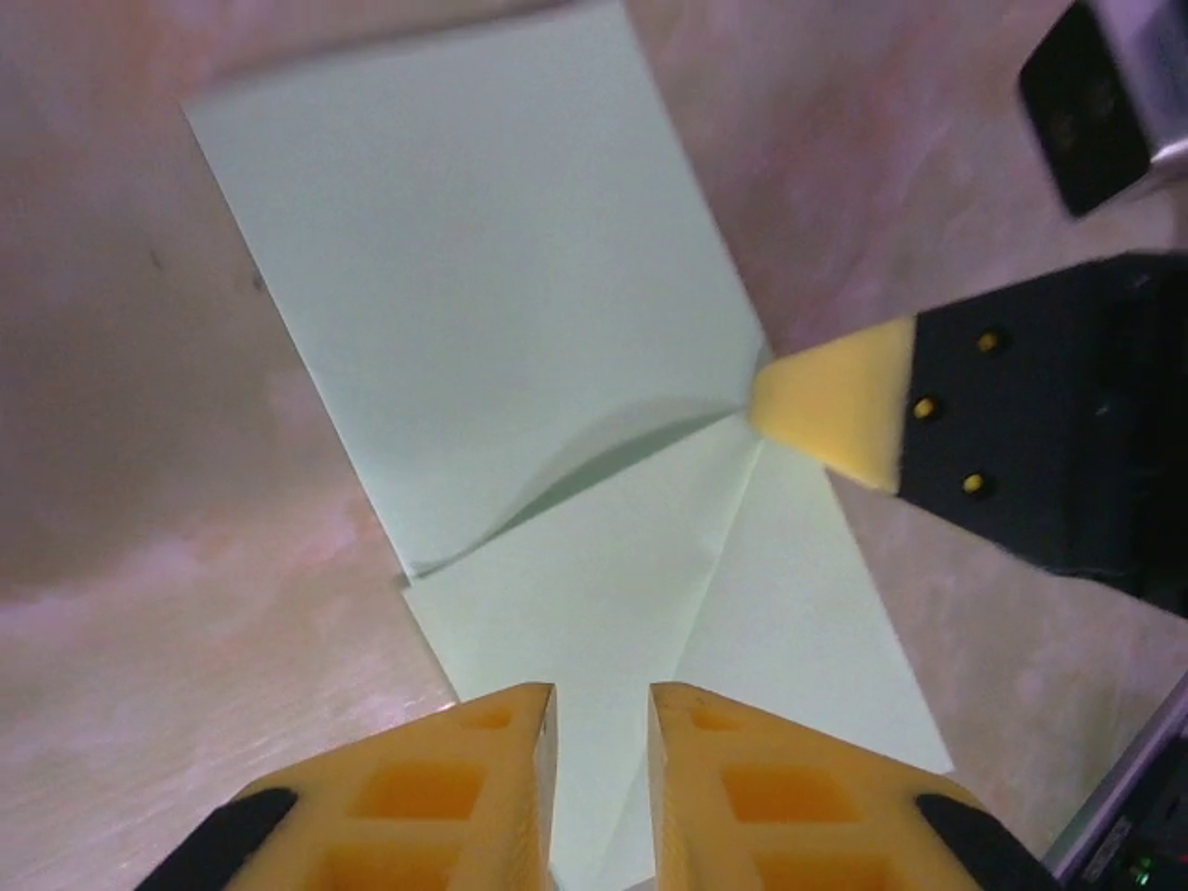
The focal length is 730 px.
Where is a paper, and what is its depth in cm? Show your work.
Location: (476, 223)
Edge pixels: (398, 48), (593, 457)
Apparent size = √((593 − 398)² + (457 − 48)²) = 453 px
True size ≈ 10.1 cm
Distance from the camera = focal length × true size ÷ apparent size = 730 × 10.1 ÷ 453 = 16.3 cm
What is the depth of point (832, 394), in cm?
15.3
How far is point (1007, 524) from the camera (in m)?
0.138
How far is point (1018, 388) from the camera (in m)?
0.137
